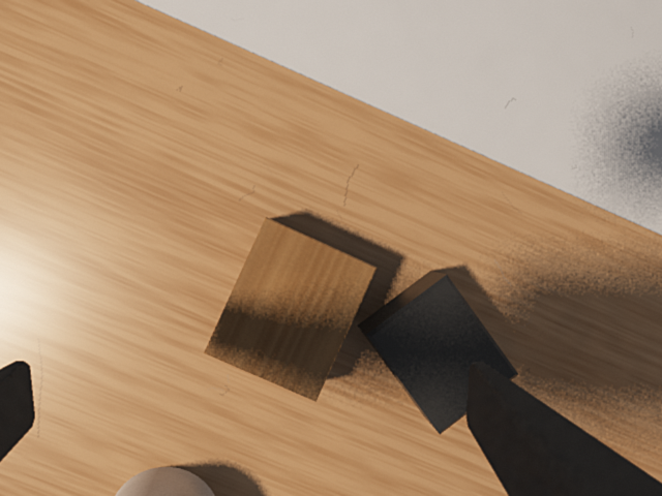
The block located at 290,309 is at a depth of 18.6 centimetres.
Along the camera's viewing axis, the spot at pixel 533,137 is 22.3 centimetres out.
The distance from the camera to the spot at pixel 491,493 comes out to 22.2 centimetres.
